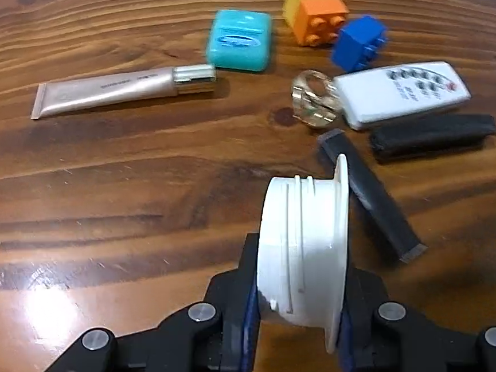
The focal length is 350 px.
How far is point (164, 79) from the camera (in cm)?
19.9
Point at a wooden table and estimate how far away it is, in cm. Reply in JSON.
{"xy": [68, 172], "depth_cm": 17.6}
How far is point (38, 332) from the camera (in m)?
0.13
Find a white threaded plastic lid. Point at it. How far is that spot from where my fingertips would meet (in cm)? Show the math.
Where the fingertips would meet: pixel (290, 246), depth ≈ 13.1 cm
White threaded plastic lid: pixel (303, 247), depth ≈ 8.9 cm
Forward = object depth - fingertip depth = 8.9 - 13.1 = -4.2 cm
Right of the fingertips ≈ 0.4 cm
Down from the fingertips ≈ -1.1 cm
Distance = √(forward² + right² + down²) = √((-4.2)² + 0.4² + (-1.1)²) = 4.4 cm
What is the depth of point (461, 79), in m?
0.27
